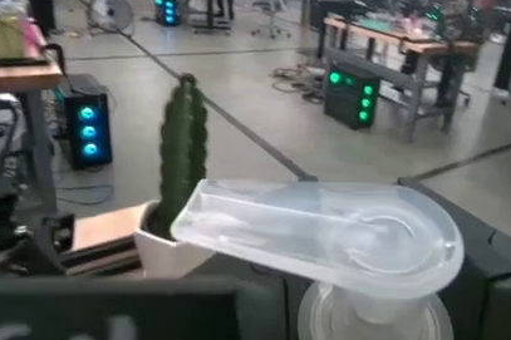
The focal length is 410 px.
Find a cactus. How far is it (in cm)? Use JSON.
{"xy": [183, 129], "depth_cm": 57.4}
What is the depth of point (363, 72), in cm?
357.6
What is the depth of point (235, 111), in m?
3.662
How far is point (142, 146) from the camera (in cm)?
288.9
